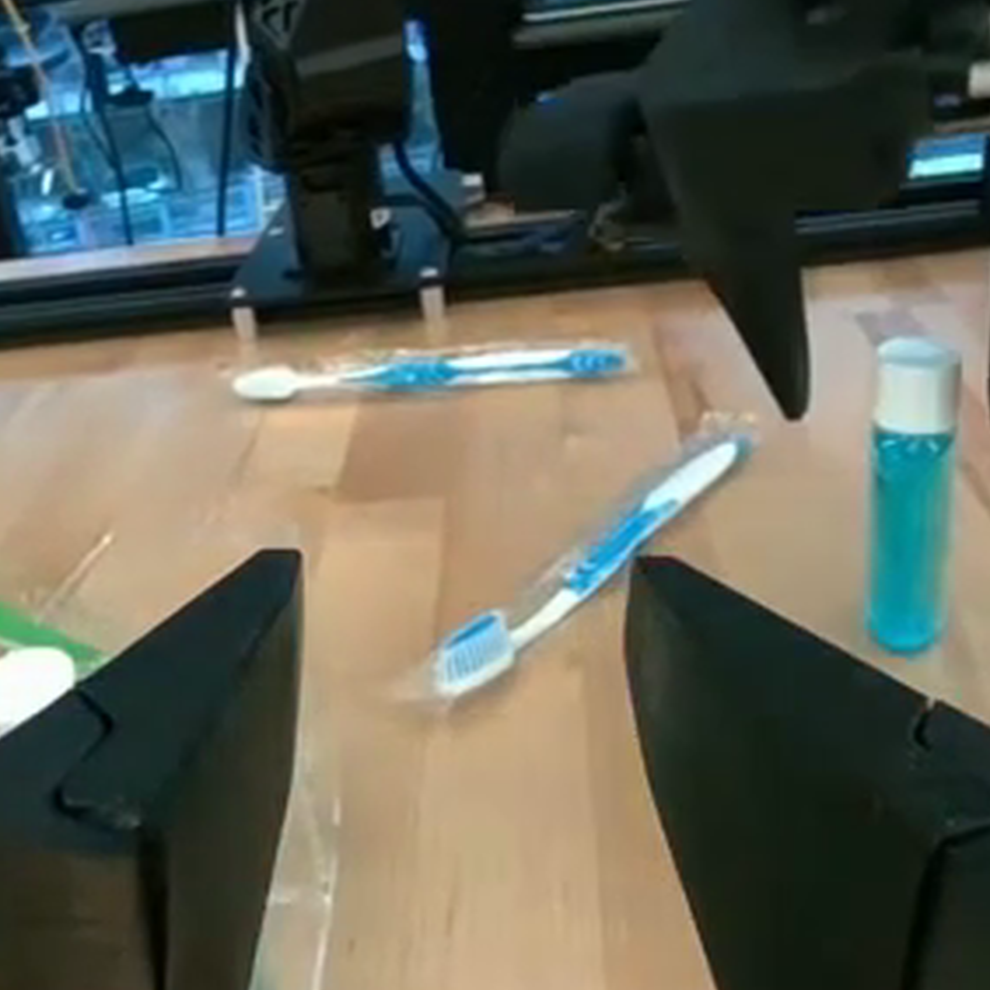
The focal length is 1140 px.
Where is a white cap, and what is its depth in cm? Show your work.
Position in the image: (918, 390)
Edge pixels: (918, 337), (918, 432)
Size in the image = 432 - 337 = 95 px
Real size ≈ 2.6 cm
Distance = focal length · real size / size in the image = 1140 · 2.6 / 95 = 31.2 cm
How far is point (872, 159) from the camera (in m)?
0.23
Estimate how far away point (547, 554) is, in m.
0.41
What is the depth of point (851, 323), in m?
0.54
